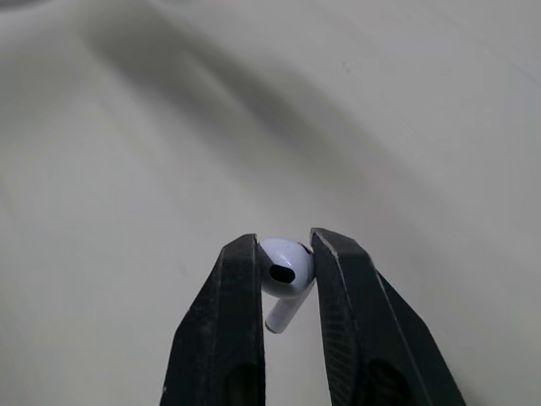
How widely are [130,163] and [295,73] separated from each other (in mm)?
114

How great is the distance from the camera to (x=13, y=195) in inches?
8.60

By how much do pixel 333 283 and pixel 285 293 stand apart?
1.9 centimetres

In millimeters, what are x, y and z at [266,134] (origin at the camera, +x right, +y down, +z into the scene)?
(-3, -40, 224)

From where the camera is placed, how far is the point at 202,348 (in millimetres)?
63

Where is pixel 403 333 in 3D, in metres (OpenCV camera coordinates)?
(0.022, 0.022, 0.065)

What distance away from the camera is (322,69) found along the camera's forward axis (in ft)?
0.78

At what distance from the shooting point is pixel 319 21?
0.25m

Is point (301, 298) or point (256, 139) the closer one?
point (301, 298)

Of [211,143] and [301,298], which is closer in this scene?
[301,298]

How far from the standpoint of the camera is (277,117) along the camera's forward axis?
0.748 feet

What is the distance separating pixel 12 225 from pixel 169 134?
4.05 inches

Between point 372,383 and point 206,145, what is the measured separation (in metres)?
0.18

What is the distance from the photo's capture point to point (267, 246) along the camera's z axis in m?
0.09

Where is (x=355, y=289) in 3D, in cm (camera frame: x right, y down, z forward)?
(1.5, 1.6, 7.1)

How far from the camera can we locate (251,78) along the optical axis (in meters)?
0.24

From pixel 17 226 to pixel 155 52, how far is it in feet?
0.45

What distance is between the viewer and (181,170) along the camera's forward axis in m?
0.22

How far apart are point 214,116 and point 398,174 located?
0.11 metres

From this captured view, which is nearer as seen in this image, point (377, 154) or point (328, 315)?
point (328, 315)

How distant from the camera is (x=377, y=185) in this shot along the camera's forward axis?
0.20 meters

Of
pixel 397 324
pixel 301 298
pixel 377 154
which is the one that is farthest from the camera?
pixel 377 154

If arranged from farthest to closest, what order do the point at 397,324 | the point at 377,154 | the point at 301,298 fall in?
1. the point at 377,154
2. the point at 301,298
3. the point at 397,324
